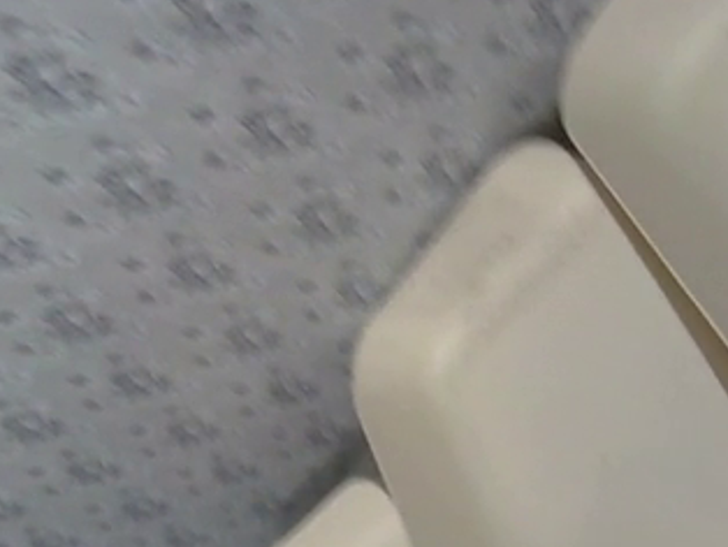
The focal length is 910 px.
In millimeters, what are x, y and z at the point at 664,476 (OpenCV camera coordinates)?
(178, 122, 548)

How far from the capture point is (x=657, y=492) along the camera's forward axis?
551 millimetres

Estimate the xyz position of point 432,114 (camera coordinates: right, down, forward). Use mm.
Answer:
(40, -94, 556)

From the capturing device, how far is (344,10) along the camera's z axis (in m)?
0.480

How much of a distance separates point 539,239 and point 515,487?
17.5 cm

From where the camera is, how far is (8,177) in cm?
47.8

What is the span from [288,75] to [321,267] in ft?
0.537

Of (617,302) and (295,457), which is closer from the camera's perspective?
(617,302)

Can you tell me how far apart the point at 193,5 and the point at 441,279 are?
29.1 cm

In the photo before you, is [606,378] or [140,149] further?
[606,378]

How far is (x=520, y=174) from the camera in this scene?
59.8 centimetres

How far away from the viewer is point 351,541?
0.764 metres

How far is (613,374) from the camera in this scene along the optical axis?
0.588 metres

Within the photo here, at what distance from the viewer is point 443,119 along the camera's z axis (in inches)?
22.11

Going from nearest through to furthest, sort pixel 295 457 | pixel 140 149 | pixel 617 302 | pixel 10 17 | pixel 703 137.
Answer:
pixel 10 17
pixel 140 149
pixel 703 137
pixel 617 302
pixel 295 457

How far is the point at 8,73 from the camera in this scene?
43.5 centimetres

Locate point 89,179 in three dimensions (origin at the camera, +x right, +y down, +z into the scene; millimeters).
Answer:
(-154, -52, 499)

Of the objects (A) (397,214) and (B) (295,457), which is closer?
(A) (397,214)

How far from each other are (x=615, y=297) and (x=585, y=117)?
122 millimetres

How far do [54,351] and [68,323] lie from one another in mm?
30

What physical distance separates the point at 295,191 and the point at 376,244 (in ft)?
0.285

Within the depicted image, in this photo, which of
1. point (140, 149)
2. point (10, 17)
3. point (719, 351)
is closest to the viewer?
point (10, 17)

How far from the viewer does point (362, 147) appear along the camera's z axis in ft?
1.821
